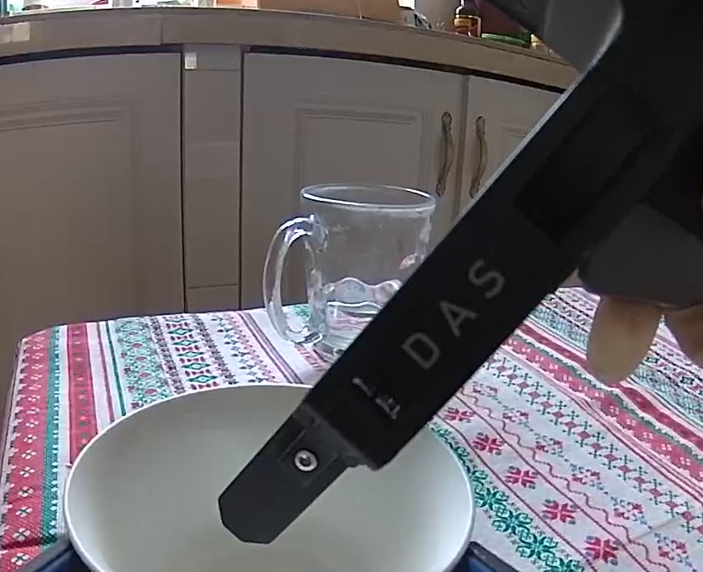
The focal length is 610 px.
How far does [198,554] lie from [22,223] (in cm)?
74.4

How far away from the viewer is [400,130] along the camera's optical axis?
3.211ft

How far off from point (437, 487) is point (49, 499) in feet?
0.51

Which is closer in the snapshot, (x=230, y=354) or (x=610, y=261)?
(x=610, y=261)

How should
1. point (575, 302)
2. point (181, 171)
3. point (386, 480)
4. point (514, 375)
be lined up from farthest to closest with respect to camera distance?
point (181, 171) > point (575, 302) > point (514, 375) > point (386, 480)

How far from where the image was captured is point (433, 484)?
0.17 m

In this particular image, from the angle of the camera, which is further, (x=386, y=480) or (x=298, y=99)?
(x=298, y=99)

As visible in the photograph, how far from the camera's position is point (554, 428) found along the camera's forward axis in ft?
0.99

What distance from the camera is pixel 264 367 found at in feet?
1.14

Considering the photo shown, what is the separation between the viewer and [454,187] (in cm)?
104.7

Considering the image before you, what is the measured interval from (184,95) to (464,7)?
879mm

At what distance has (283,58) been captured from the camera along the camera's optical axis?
0.86m

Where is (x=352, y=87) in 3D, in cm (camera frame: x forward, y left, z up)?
(92.2, -0.7, 31.0)

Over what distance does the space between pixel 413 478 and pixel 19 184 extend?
77.5 cm

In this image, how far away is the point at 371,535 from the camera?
17.8 centimetres

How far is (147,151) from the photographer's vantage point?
824mm

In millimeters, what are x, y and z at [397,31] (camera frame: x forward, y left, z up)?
(884, -78, 392)

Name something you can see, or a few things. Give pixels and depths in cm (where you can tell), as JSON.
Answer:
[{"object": "plain white bowl", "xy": [187, 506], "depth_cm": 17.9}, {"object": "glass mug", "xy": [361, 258]}, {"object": "patterned tablecloth", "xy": [608, 499], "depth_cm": 24.4}]
